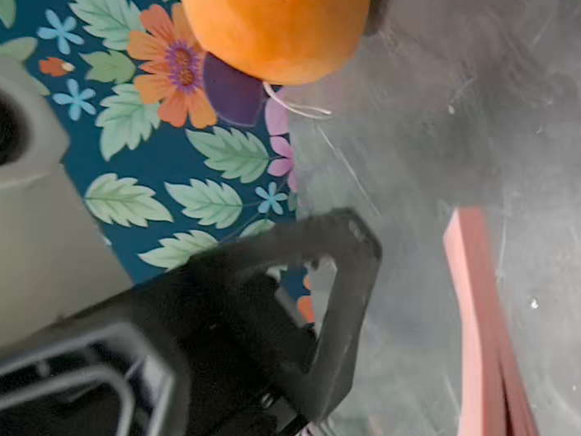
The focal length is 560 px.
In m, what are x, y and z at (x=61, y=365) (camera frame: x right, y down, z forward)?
(-0.050, 0.033, 0.149)

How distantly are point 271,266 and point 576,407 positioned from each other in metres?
0.140

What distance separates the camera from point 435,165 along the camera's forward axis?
302 mm

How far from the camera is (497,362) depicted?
0.086 meters

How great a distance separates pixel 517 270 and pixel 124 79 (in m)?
0.458

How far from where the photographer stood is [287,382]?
188mm

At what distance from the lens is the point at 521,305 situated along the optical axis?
0.239 m

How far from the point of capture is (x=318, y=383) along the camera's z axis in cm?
17.7

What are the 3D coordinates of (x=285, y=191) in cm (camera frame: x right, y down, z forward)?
(0.2, -2.6, 66.1)

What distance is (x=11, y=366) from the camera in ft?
0.491

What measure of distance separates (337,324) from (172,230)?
19.35 inches

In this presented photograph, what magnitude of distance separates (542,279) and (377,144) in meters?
0.170

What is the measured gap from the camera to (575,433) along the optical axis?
21.0 centimetres

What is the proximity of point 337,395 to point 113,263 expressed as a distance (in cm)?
8.2

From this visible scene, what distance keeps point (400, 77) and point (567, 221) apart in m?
0.153

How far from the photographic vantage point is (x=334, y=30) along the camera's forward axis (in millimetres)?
317

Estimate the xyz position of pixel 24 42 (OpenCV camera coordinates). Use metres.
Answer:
(-0.205, -0.129, 0.582)

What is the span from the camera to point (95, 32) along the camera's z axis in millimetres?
594
